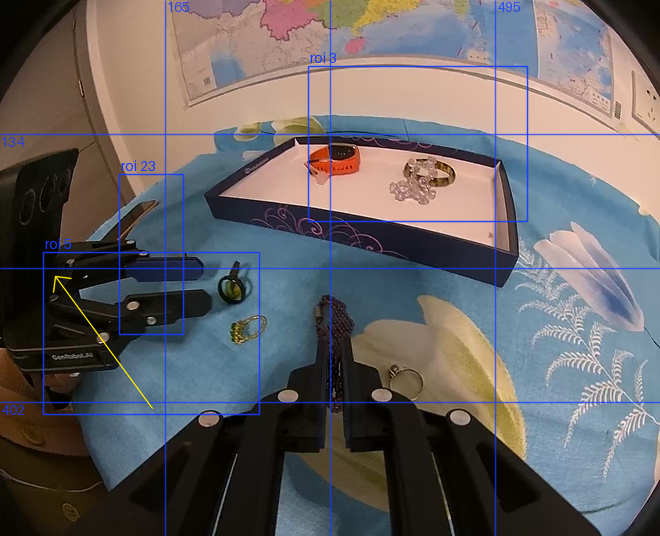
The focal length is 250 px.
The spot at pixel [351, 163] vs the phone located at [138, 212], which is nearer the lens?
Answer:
The spot at pixel [351, 163].
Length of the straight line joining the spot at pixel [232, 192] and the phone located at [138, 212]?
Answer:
Roughly 8.3 in.
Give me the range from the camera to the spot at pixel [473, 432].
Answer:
Roughly 2.3 in.
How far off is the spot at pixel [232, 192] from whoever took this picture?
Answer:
Roughly 10.7 in.
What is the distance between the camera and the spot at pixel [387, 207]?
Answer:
Roughly 8.8 in.
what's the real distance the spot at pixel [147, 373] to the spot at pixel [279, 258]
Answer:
Roughly 5.4 in.
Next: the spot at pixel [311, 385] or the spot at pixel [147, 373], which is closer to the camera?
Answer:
The spot at pixel [311, 385].
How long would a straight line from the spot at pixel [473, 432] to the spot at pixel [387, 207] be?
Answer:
Roughly 8.0 in.
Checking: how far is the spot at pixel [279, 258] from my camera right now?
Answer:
Roughly 7.8 in.
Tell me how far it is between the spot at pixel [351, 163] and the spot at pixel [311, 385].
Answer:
Roughly 10.3 in.
